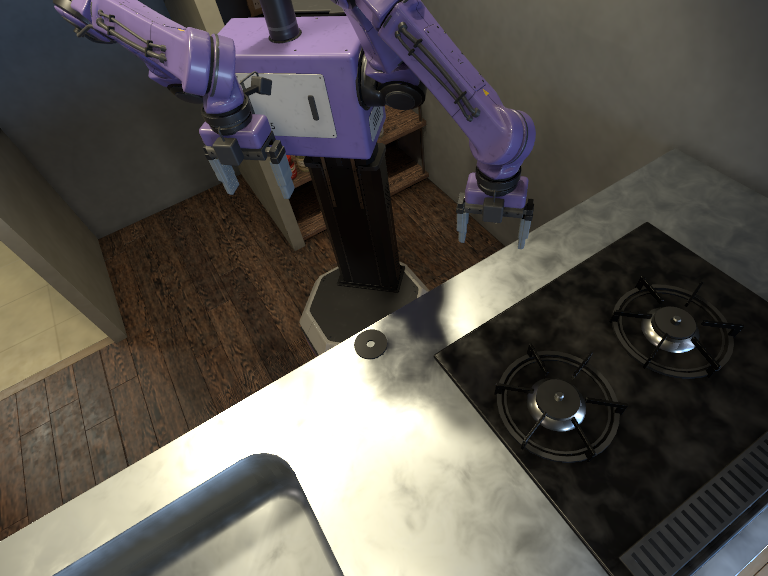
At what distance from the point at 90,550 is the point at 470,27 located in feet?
5.894

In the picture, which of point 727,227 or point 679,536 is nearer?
point 679,536

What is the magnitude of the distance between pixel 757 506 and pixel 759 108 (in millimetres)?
803

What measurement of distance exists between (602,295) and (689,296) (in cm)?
16.1

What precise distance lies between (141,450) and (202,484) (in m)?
1.161

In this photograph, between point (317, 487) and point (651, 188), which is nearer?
point (317, 487)

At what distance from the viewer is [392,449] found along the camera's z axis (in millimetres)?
815

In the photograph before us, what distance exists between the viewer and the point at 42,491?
1.719m

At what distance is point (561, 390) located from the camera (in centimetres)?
80.9

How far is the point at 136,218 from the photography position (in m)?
2.571

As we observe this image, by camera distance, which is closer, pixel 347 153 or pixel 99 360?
pixel 347 153

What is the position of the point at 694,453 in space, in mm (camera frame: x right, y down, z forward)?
(496, 265, 744)

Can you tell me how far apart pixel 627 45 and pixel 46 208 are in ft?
7.336

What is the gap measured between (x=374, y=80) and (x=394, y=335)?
51.3 cm

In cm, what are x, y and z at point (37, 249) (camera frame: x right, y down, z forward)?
(-123.8, -13.8, 166.2)

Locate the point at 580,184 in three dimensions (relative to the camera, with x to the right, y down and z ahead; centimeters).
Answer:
(65.6, -34.6, 155.4)

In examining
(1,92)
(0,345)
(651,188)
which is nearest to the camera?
(651,188)

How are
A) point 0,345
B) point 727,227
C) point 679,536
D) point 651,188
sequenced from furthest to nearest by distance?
point 0,345 → point 651,188 → point 727,227 → point 679,536

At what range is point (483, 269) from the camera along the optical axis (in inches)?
40.59

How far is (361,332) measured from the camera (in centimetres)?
96.2

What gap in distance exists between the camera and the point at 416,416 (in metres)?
0.846

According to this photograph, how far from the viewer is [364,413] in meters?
0.861

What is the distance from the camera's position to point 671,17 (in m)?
1.051
